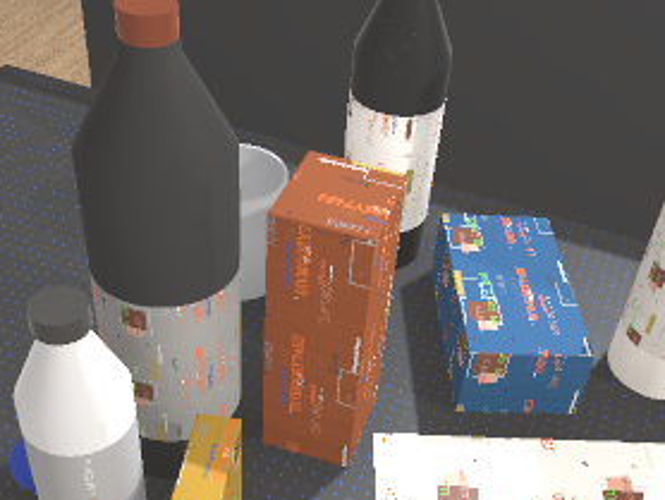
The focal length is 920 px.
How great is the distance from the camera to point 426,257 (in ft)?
2.699

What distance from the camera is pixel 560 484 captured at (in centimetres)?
62.8

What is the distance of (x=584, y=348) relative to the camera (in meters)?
0.651

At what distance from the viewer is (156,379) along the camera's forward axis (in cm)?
55.2

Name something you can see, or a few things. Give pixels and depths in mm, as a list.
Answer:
- bottle (82, 438): 472 mm
- box (508, 316): 672 mm

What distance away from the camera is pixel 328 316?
551mm

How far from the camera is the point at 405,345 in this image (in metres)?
0.730

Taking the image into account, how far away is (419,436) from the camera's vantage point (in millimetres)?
655

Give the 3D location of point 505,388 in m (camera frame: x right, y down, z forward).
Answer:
(0.127, 0.102, 0.663)

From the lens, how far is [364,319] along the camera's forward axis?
21.38 inches
